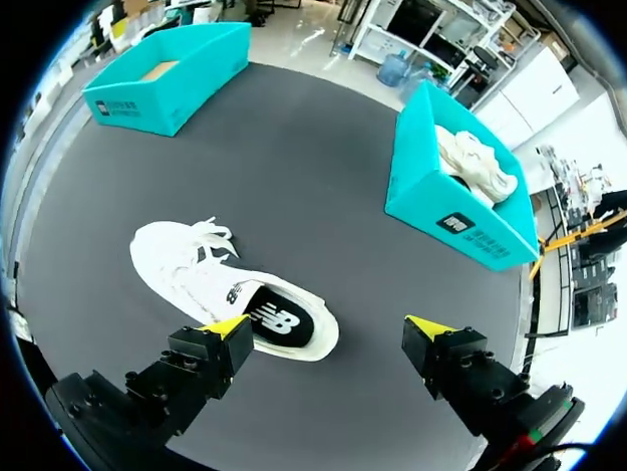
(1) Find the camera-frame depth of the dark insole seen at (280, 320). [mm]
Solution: 229
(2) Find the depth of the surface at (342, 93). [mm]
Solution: 433
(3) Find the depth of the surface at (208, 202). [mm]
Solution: 292
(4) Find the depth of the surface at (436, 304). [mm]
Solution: 321
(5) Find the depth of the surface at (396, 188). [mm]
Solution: 328
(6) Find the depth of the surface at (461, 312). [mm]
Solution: 328
